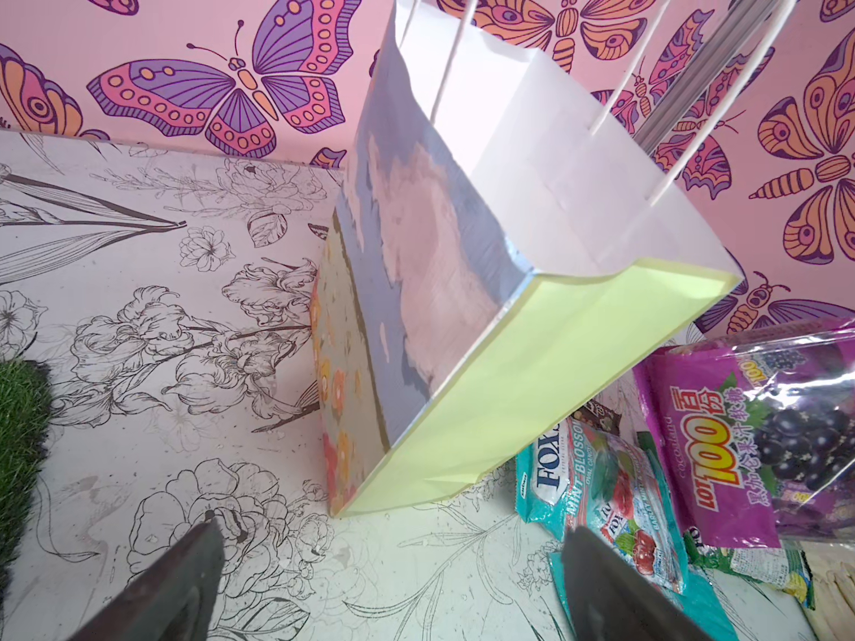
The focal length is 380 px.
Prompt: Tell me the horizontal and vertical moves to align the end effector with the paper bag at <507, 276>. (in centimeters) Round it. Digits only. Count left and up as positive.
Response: [-4, 5]

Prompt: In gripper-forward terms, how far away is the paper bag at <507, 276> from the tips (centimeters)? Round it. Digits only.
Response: 5

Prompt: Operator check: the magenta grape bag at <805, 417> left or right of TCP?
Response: right

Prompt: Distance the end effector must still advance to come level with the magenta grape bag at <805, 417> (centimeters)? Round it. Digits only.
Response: 13

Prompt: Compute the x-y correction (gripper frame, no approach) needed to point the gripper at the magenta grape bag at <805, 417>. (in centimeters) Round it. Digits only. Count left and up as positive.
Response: [-27, -7]

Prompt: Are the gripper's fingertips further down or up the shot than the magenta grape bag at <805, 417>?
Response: down

